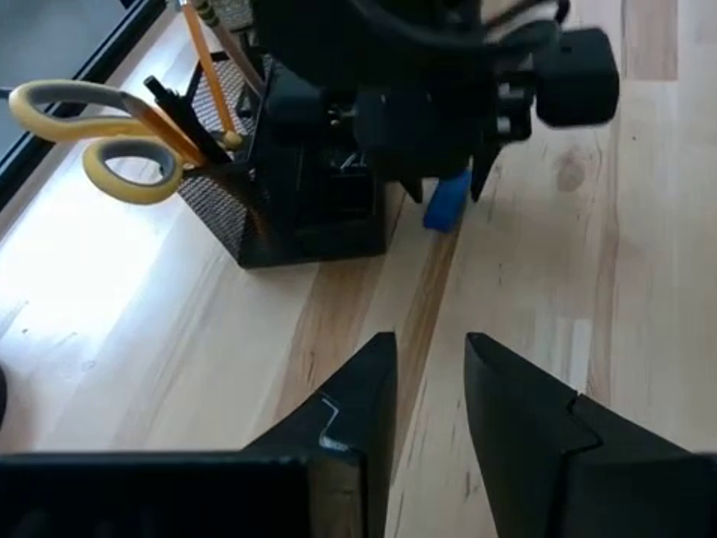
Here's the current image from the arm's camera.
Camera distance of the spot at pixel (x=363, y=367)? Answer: around 0.084 metres
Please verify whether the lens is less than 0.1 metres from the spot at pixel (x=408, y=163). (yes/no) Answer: no
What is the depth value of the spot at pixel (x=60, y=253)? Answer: around 0.408 metres
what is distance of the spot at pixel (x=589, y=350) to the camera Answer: around 0.262 metres
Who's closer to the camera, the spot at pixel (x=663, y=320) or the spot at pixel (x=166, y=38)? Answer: the spot at pixel (x=663, y=320)
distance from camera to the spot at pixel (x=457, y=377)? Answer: around 0.273 metres
